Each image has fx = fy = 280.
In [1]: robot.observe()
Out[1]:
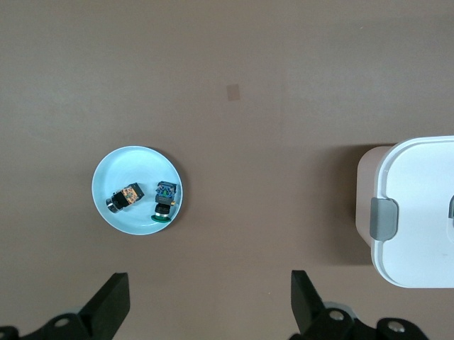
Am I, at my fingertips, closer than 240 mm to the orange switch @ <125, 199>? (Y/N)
N
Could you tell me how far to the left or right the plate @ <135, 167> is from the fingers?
181 mm left
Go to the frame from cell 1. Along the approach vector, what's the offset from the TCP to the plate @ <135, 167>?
402 mm
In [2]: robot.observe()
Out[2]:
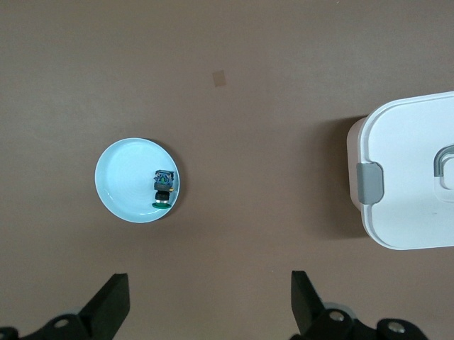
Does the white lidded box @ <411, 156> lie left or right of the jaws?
right
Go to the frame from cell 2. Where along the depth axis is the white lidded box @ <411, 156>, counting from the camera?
406 mm
